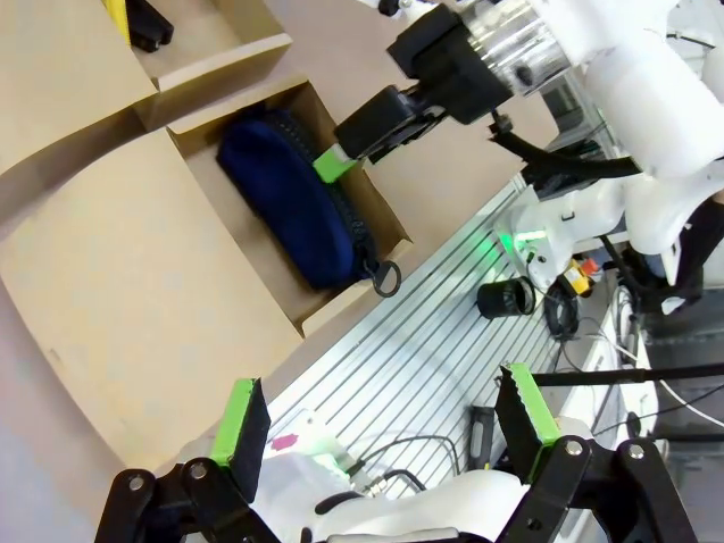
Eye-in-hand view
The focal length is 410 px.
the pouch at (288, 208) distance to camera - 44.4 centimetres
the spot at pixel (675, 359) depth (from camera) - 298.5 centimetres
depth at the spot at pixel (364, 212) - 49.5 centimetres
measured distance the spot at pixel (233, 350) to the pouch at (288, 208) - 17.3 centimetres
